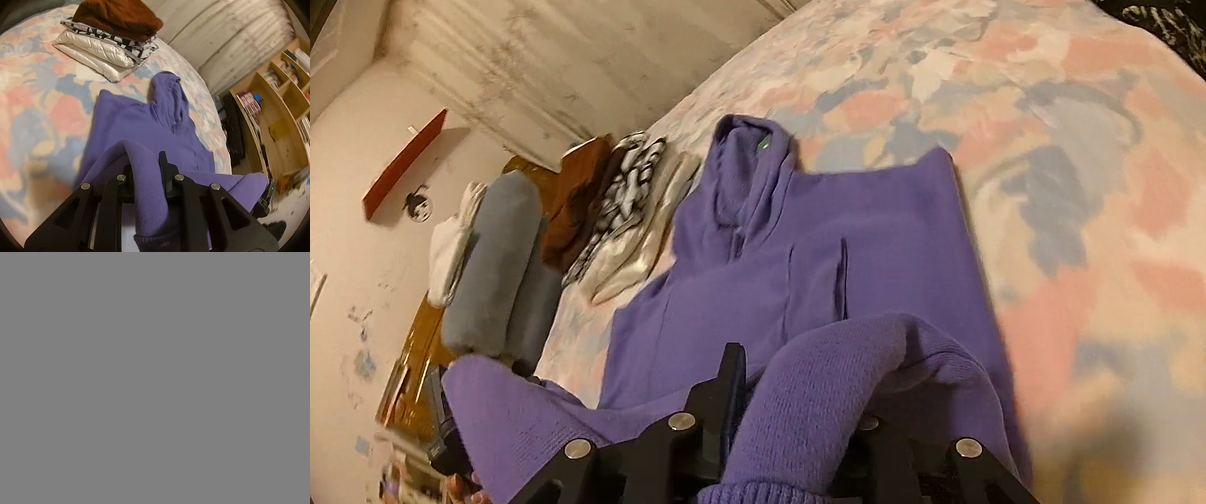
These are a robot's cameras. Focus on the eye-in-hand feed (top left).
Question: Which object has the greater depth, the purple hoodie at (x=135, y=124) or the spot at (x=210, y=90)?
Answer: The spot at (x=210, y=90) is deeper.

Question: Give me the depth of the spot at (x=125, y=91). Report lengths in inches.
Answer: Roughly 13.5 inches.

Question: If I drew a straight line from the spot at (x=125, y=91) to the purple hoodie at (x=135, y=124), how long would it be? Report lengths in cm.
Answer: 11.8 centimeters or so.

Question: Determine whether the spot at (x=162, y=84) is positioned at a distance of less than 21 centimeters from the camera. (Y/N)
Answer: N

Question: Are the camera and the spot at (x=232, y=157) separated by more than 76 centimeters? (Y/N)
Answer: Y

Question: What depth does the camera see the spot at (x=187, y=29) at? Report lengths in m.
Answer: I'd say 0.986 meters.

